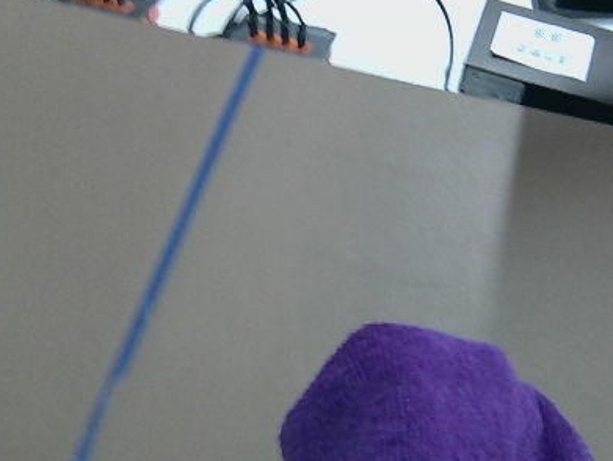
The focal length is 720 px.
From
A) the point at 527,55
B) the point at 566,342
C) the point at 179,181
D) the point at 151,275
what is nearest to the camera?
the point at 566,342

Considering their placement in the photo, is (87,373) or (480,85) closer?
(87,373)

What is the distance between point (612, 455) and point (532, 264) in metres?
0.130

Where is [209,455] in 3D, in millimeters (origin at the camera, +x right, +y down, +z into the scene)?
(-56, 131, 425)

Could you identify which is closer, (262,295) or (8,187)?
(262,295)

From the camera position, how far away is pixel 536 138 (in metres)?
0.520

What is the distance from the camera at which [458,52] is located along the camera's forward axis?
0.691m

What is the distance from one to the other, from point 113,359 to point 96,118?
18.7 cm

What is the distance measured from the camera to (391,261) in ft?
1.573

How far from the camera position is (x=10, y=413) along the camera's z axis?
1.455 feet

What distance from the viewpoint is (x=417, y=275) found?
473 millimetres

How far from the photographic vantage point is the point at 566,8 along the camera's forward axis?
0.538m

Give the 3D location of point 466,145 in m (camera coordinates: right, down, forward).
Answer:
(0.116, -0.062, 0.520)

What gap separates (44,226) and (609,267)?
0.380m

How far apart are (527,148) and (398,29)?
246mm

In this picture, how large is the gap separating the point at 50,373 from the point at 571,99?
44.1 centimetres

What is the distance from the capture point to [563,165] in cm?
50.8

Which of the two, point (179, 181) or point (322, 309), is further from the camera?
point (179, 181)

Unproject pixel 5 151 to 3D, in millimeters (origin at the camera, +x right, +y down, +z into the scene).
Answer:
(-213, -56, 534)

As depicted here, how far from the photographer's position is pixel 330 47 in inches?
26.21

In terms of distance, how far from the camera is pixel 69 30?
0.586m

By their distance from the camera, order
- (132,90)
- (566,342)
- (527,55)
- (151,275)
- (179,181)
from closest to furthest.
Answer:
(566,342), (151,275), (179,181), (132,90), (527,55)

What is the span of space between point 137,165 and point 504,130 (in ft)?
0.870
